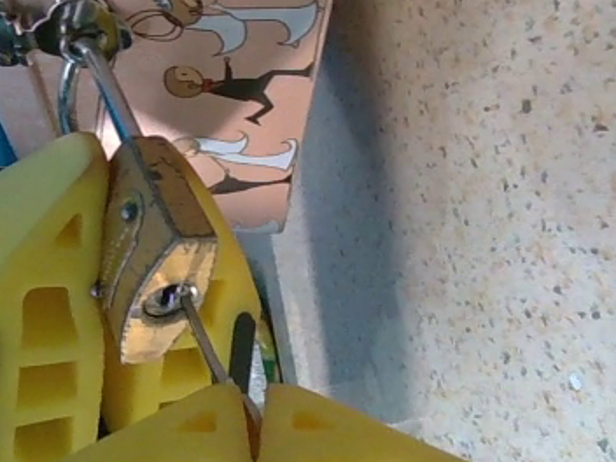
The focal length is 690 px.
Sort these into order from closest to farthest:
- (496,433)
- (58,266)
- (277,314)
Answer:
(58,266) < (496,433) < (277,314)

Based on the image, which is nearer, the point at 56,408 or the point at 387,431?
the point at 387,431

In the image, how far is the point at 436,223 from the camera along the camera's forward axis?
21.6 cm

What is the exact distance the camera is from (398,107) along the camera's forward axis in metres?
0.23

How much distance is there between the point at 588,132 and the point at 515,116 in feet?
0.08

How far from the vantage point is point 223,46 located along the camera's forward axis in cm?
16.2

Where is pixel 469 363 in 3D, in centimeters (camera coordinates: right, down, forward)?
(4.8, 3.9, 21.5)

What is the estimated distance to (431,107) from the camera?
20.3cm

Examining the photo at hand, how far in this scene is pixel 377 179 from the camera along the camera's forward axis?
260 millimetres

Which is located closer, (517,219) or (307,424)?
(307,424)

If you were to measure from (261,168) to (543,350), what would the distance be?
0.299 feet

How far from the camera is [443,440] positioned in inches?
9.78

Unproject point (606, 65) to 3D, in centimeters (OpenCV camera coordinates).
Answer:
(5.5, -3.1, 12.9)

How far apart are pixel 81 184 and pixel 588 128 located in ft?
0.32

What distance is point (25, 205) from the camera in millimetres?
113

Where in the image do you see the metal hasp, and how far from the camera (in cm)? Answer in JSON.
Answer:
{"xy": [62, 28], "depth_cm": 14.1}

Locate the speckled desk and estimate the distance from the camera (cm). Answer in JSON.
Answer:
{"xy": [595, 186], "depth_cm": 14.0}

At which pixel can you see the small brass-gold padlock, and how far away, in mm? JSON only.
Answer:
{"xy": [154, 245], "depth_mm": 105}

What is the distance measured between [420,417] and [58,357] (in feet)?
0.59

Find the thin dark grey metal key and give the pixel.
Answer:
(212, 356)

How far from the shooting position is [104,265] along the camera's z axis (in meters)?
0.12
